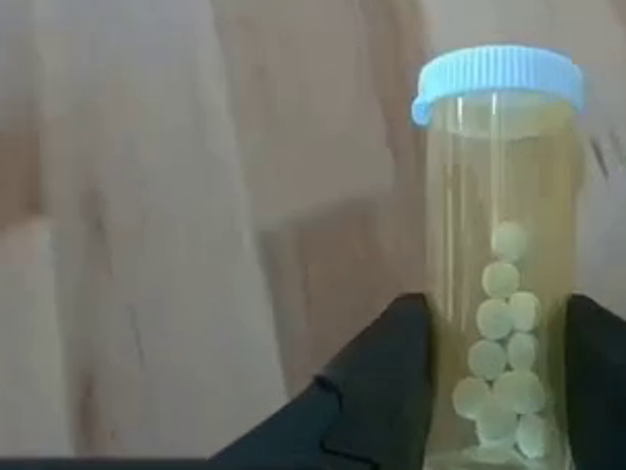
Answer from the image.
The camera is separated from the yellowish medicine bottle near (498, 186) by 0.097 m.
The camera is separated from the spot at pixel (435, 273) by 0.102 m.
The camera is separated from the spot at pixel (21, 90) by 0.170 m.
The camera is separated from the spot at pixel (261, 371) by 0.131 m.
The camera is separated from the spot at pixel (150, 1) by 0.163 m.
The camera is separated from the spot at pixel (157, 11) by 0.162 m.
